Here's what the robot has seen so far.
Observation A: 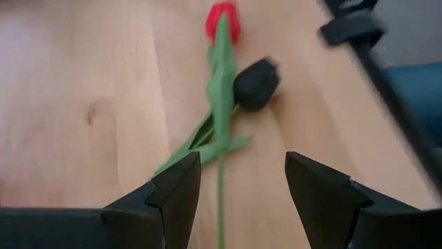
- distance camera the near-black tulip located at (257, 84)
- 0.177 metres.
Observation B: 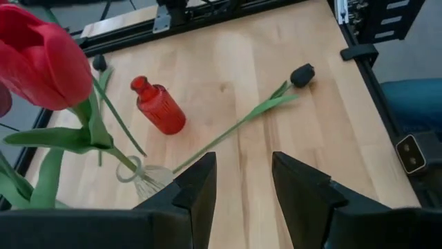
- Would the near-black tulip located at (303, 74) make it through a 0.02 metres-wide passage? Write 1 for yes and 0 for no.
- 0
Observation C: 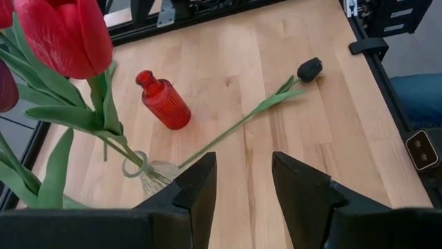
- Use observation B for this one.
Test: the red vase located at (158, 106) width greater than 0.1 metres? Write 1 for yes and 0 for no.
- 0
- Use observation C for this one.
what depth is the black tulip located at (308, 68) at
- 0.390 metres.
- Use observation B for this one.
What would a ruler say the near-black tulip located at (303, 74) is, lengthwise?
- 0.047 metres.
